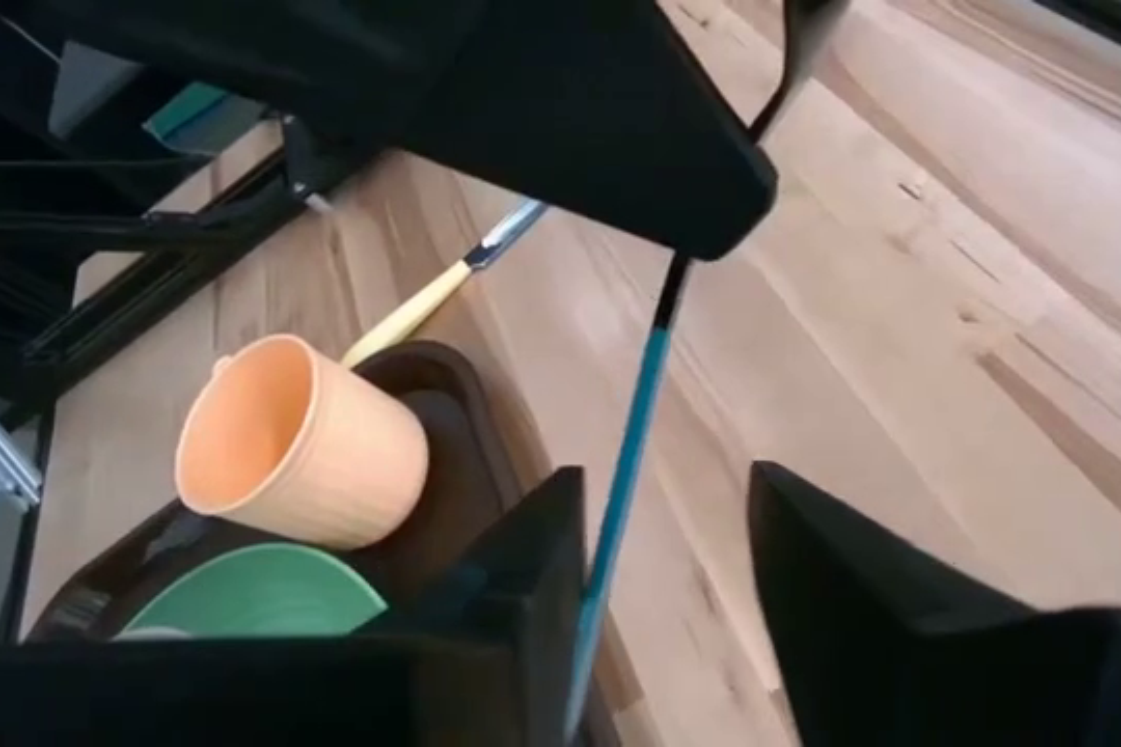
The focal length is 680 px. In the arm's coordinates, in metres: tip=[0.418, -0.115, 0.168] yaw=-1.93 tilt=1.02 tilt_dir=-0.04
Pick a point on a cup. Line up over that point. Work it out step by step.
Cup: at (304, 445)
Where the gripper would land: (848, 664)
Error right in the image ≈ -0.185 m
Error up in the image ≈ 0.084 m
Image right, in the arm's axes = (cos(yaw), sin(yaw)) = (cos(-1.93), sin(-1.93)) = (-0.352, -0.936)
Image up, in the arm's axes = (-sin(yaw), cos(yaw)) = (0.936, -0.352)
Move = error right × image right + error up × image up = -0.185 × (-0.352, -0.936) + 0.084 × (0.936, -0.352) = (0.144, 0.144) m
New position = tip + move = (0.418, -0.115) + (0.144, 0.144) = (0.562, 0.029) m
Length of the move = √(0.144² + 0.144²) = 0.204 m
Already lined up (within 0.02 m)? 0.204 ≥ 0.02, so no
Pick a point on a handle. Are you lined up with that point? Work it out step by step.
Handle: at (418, 308)
Where the gripper would land: (848, 664)
Error right in the image ≈ -0.208 m
Error up in the image ≈ 0.217 m
Image right, in the arm's axes = (cos(yaw), sin(yaw)) = (cos(-1.93), sin(-1.93)) = (-0.352, -0.936)
Image up, in the arm's axes = (-sin(yaw), cos(yaw)) = (0.936, -0.352)
Move = error right × image right + error up × image up = -0.208 × (-0.352, -0.936) + 0.217 × (0.936, -0.352) = (0.276, 0.118) m
New position = tip + move = (0.418, -0.115) + (0.276, 0.118) = (0.694, 0.003) m
Length of the move = √(0.276² + 0.118²) = 0.300 m
Lined up (within 0.02 m)? 0.300 ≥ 0.02, so no
